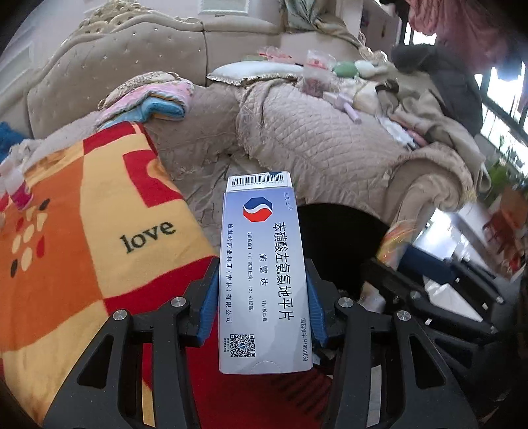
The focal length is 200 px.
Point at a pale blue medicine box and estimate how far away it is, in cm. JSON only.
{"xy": [262, 264], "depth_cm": 10.5}
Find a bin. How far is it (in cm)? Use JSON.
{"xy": [340, 238], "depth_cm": 25.7}
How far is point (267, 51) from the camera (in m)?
1.16
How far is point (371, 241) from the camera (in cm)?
24.5
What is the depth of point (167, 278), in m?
0.15
